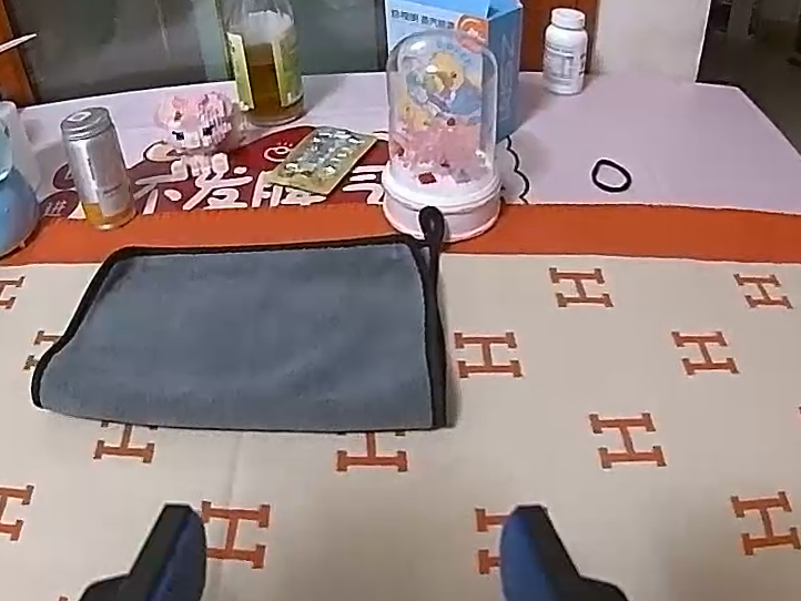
From the camera's view, which of the two is not the leftmost: the bottle at (x=260, y=22) or the snow globe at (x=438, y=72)? the snow globe
If the snow globe were mistakenly moved to exactly where the bottle at (x=260, y=22) is, would it shift to the left or right? left
